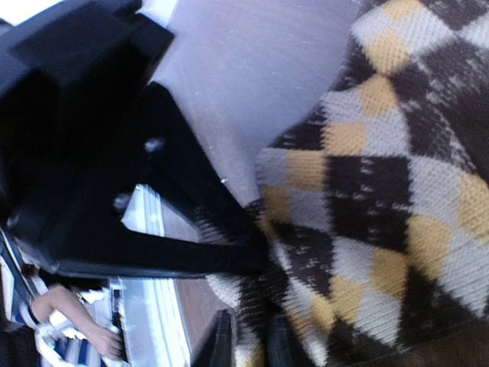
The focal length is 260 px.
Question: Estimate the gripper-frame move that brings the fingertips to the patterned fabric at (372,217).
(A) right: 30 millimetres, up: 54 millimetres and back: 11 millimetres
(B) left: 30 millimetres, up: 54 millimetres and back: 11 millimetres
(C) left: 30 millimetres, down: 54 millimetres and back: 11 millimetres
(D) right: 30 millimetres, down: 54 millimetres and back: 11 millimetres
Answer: A

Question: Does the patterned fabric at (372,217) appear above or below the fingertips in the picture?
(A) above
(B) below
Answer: A

